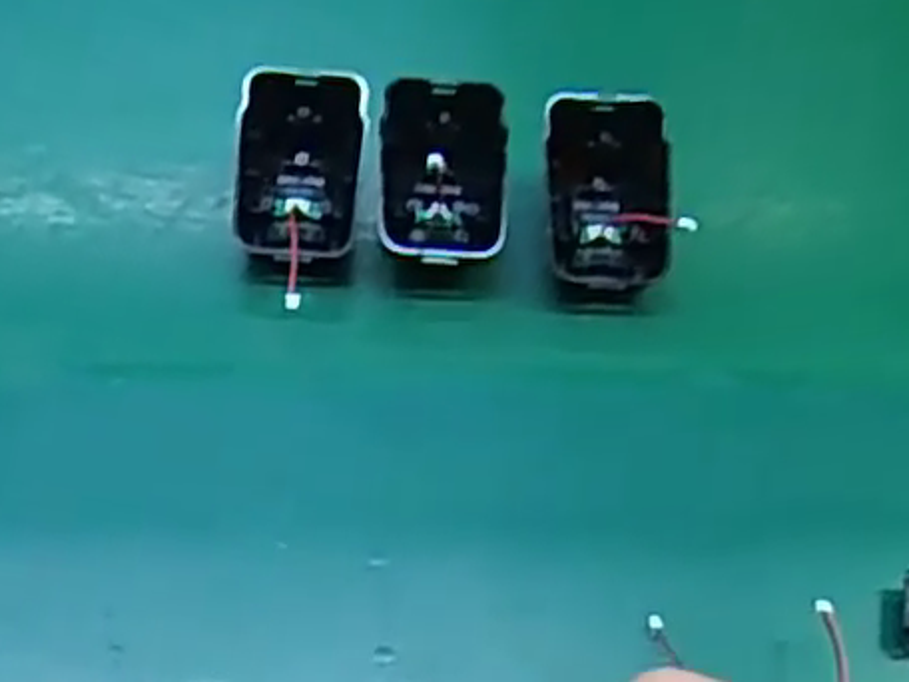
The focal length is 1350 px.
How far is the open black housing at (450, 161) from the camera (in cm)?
48.0
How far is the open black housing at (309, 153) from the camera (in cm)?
48.1
